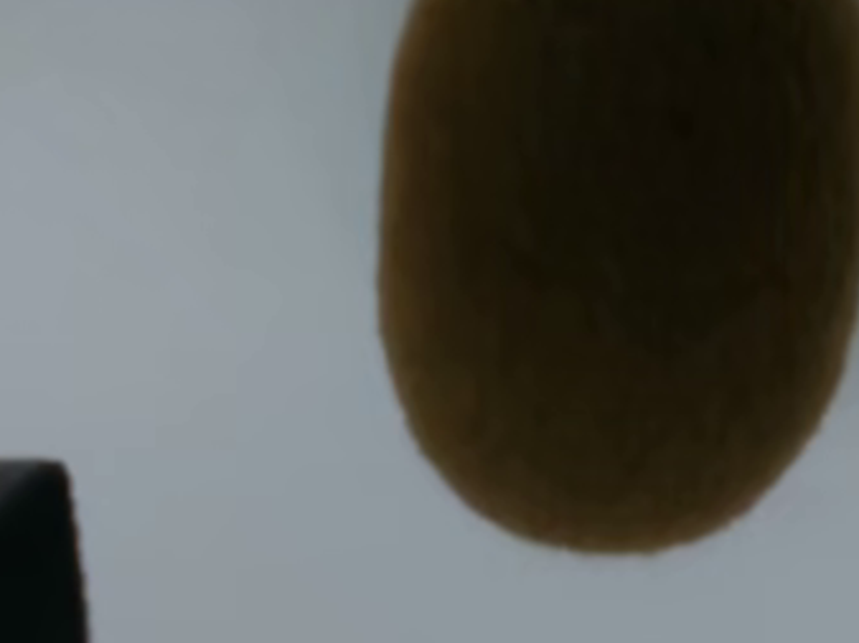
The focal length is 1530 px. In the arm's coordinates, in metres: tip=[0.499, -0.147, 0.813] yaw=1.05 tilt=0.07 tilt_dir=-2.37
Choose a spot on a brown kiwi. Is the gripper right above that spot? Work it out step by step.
Brown kiwi: at (626, 191)
Going straight down, the gripper lands at: (631, 311)
Error right in the picture ≈ -0.001 m
Error up in the picture ≈ 0.012 m
Picture right, in the arm's axes = (cos(yaw), sin(yaw)) = (cos(1.05), sin(1.05)) = (0.498, 0.867)
Picture up, in the arm's axes = (-sin(yaw), cos(yaw)) = (-0.867, 0.498)
Move = error right × picture right + error up × picture up = -0.001 × (0.498, 0.867) + 0.012 × (-0.867, 0.498) = (-0.011, 0.005) m
Target = tip + move = (0.499, -0.147) + (-0.011, 0.005) = (0.488, -0.142) m
Length of the move = √((-0.011)² + 0.005²) = 0.012 m
Lined up (within 0.02 m)? 0.012 < 0.02, so yes
